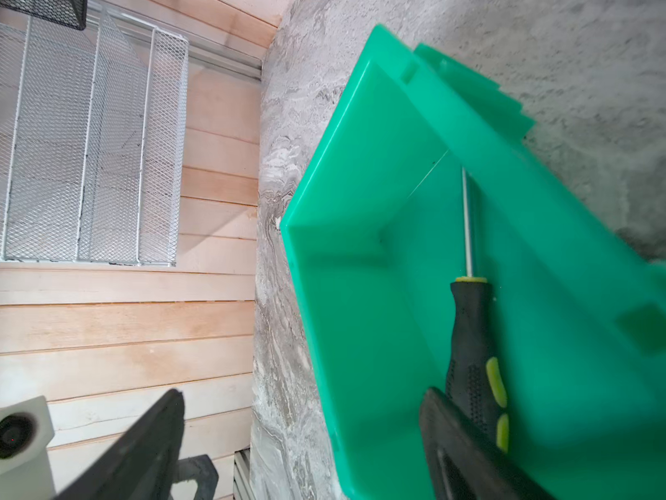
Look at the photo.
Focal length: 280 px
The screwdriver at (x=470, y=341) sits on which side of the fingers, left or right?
right
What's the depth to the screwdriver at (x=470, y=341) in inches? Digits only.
5.4
